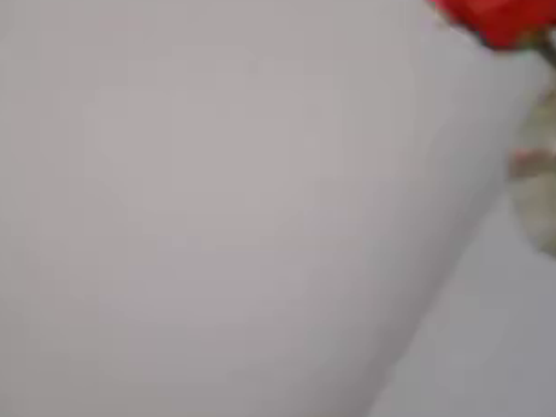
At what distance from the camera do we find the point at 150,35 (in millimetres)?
411

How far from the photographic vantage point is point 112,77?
1.346 feet

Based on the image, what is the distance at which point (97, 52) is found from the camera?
403 mm

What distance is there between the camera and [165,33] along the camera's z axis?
413 millimetres

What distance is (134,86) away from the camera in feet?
1.367

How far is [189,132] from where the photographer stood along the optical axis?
43.7cm

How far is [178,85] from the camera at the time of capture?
426mm
